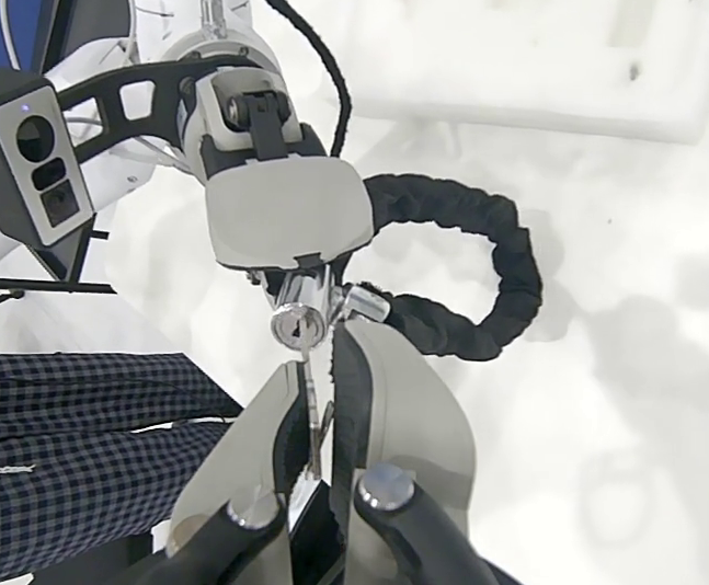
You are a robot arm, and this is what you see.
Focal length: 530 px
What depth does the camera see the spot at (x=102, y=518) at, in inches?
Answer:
The spot at (x=102, y=518) lies at roughly 30.7 in from the camera.
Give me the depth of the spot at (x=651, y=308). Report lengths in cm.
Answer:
Looking through the camera, the spot at (x=651, y=308) is about 37.6 cm away.
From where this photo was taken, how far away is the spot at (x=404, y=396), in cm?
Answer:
The camera sees the spot at (x=404, y=396) at a depth of 10.2 cm.
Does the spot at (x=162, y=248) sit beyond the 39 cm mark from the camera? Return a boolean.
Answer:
true
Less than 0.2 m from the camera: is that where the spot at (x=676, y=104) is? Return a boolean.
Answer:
false
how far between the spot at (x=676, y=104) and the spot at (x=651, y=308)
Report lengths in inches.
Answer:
Taking depth into account, the spot at (x=676, y=104) and the spot at (x=651, y=308) are 5.3 in apart.
